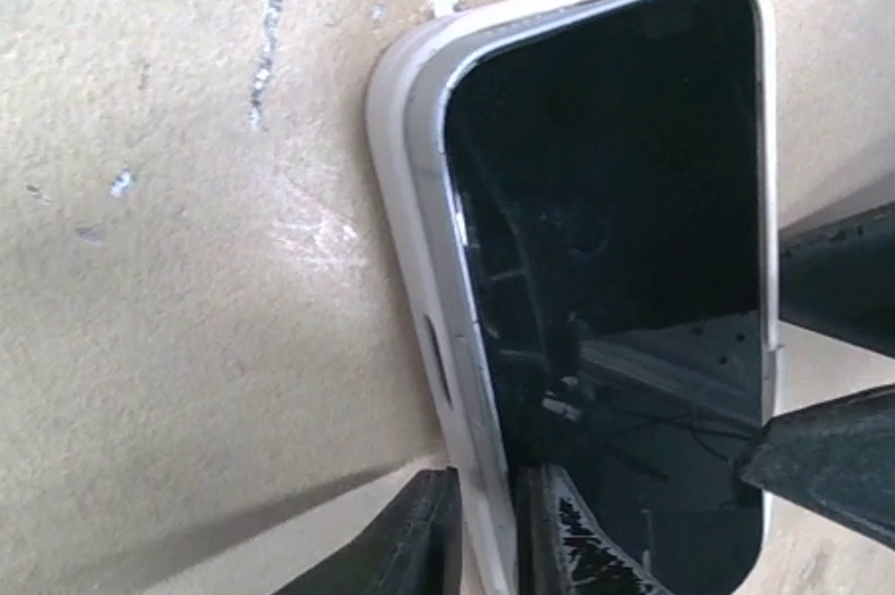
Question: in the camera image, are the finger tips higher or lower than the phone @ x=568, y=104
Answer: lower

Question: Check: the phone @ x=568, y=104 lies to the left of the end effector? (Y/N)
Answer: N

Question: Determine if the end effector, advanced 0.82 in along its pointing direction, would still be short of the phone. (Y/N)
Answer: Y

